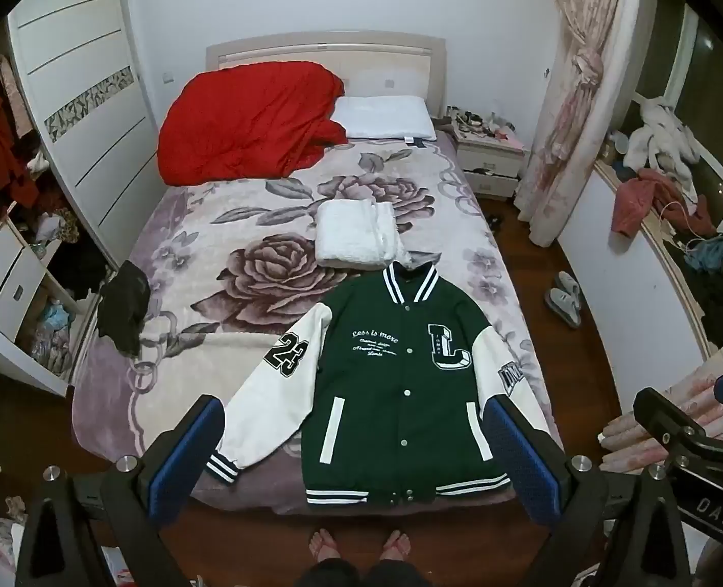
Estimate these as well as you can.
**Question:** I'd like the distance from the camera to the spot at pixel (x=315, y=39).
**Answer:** Around 66.8 cm.

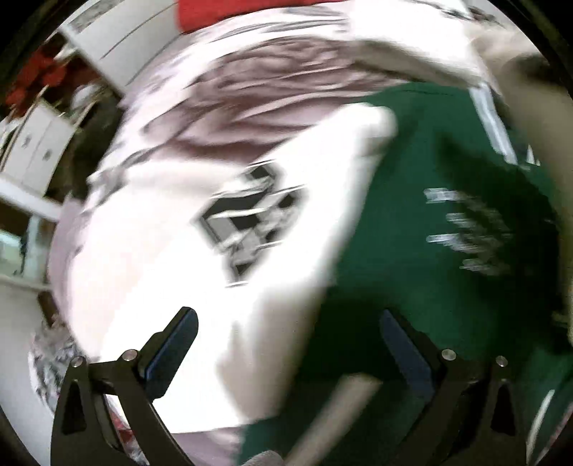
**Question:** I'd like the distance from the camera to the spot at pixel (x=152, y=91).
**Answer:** Around 36.5 cm.

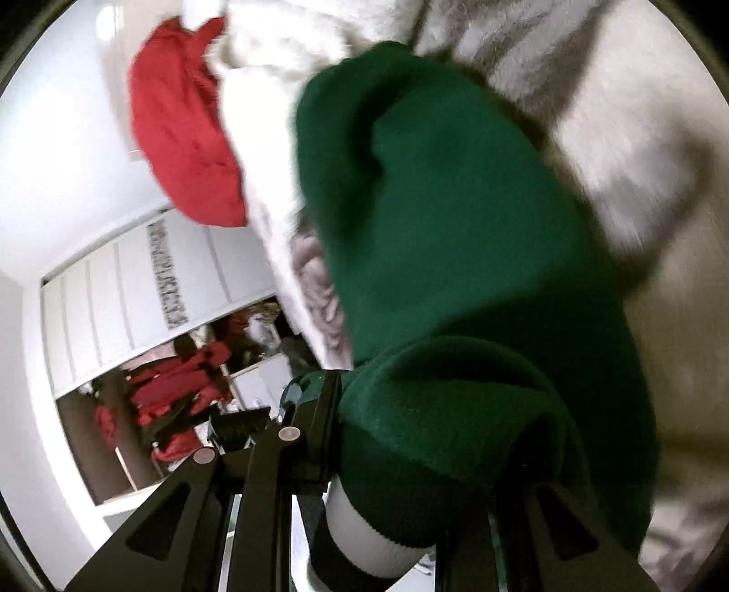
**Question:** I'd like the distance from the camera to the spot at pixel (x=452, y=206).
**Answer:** Around 11.3 cm.

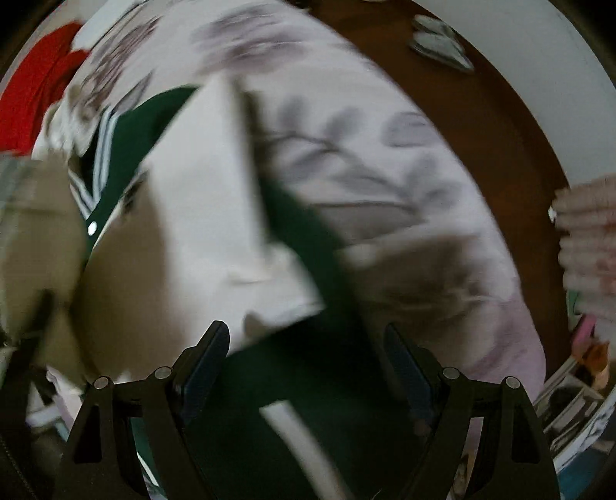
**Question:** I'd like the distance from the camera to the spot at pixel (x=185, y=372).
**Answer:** Around 7.0 cm.

